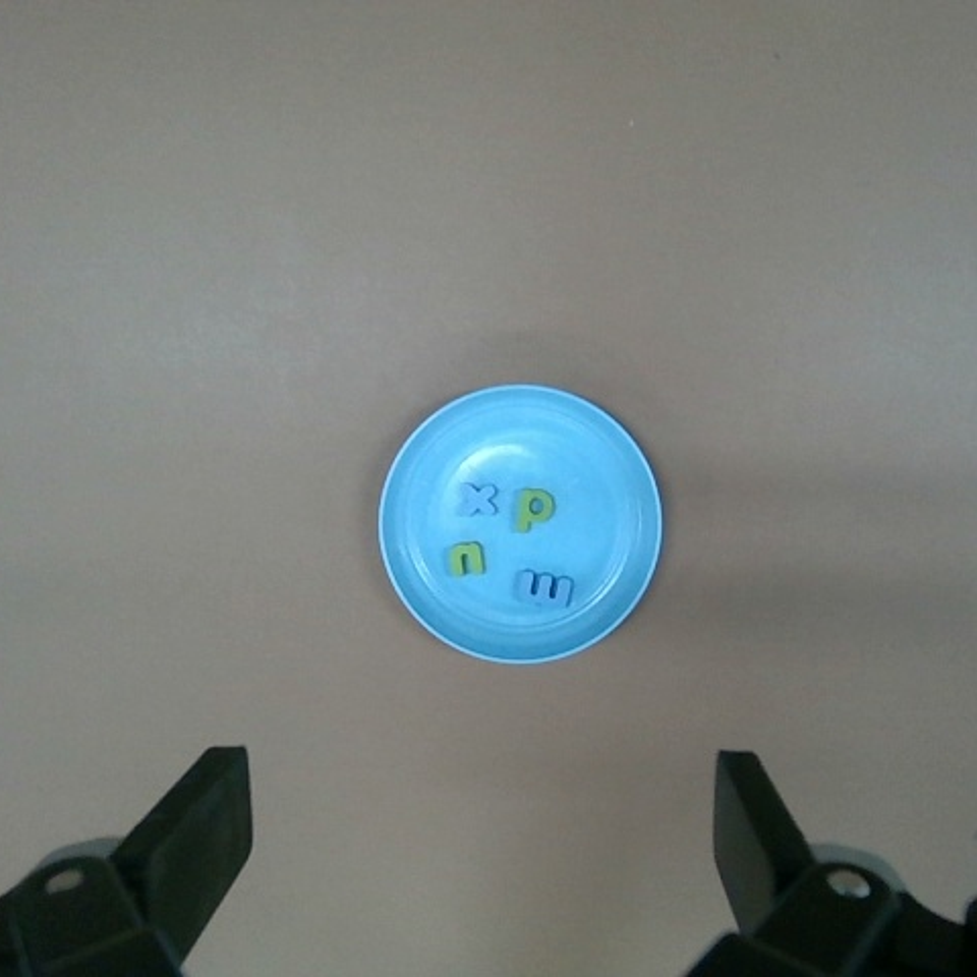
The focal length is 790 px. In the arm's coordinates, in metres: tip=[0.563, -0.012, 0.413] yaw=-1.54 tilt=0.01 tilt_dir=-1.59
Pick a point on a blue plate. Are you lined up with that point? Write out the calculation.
Blue plate: at (520, 526)
Spot straight below the gripper: (510, 532)
Offset right in the picture ≈ 0.007 m
Offset up in the picture ≈ 0.004 m
Picture right, in the arm's axes = (cos(yaw), sin(yaw)) = (cos(-1.54), sin(-1.54)) = (0.031, -1.000)
Picture up, in the arm's axes = (-sin(yaw), cos(yaw)) = (1.000, 0.031)
Move = offset right × picture right + offset up × picture up = 0.007 × (0.031, -1.000) + 0.004 × (1.000, 0.031) = (0.004, -0.007) m
Target = tip + move = (0.563, -0.012) + (0.004, -0.007) = (0.567, -0.019) m
Distance to move = √(0.004² + (-0.007)²) = 0.008 m
Lined up (within 0.02 m)? 0.008 < 0.02, so yes
